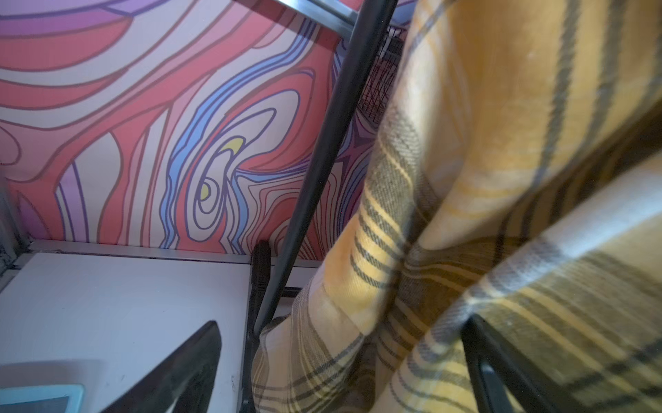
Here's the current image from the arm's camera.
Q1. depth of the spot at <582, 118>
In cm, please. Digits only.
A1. 6.0

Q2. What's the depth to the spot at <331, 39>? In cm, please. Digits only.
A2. 34.4

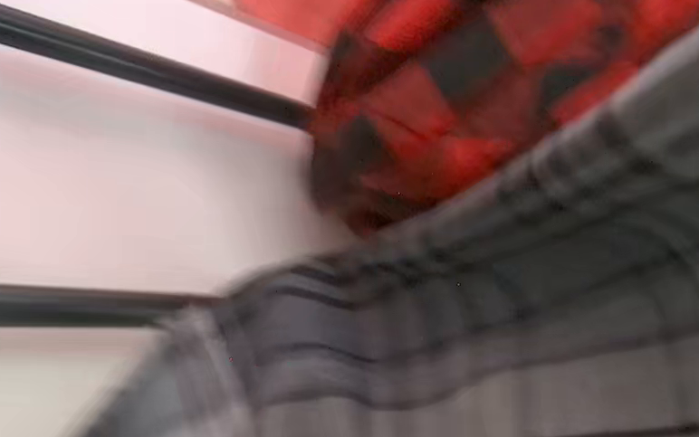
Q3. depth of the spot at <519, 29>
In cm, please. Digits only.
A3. 36.8

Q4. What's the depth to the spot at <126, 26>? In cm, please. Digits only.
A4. 43.3

